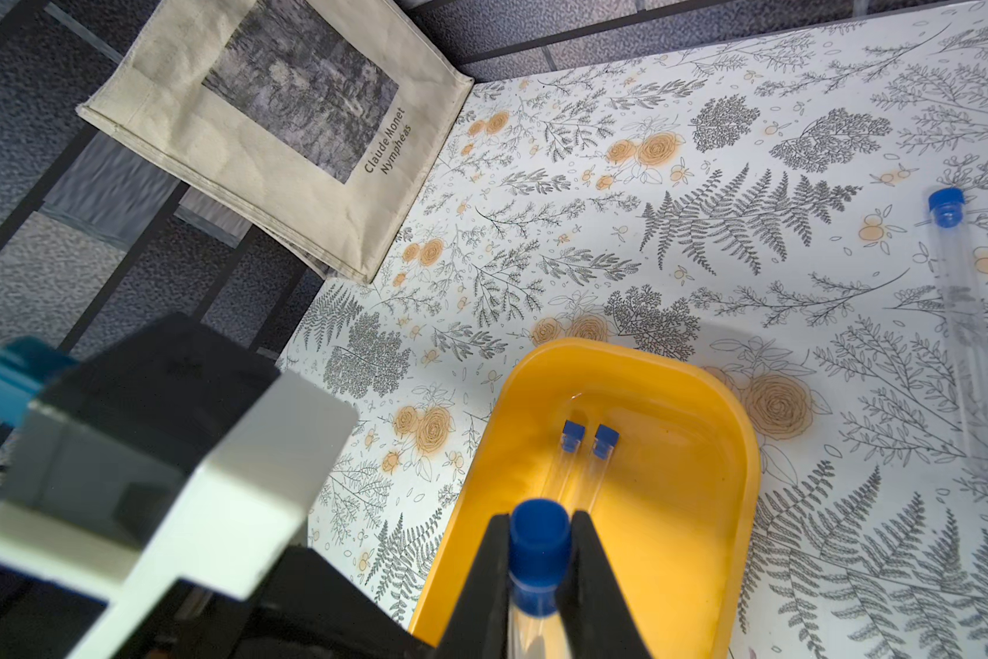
Operator: If every pixel's y were replaced by height minus y, which side would the yellow tray seen at (674, 507) land on, left or right?
[a] left
[b] right
Robot: b
Operator: Before grasping, the arm should get the floral table cover seen at (678, 205) into the image centre. Should the camera yaw left or right?
[a] left
[b] right
Robot: b
Operator: Is the floral table cover seen at (678, 205) closest to the left or right edge of the photo?
[a] right
[b] left
Robot: a
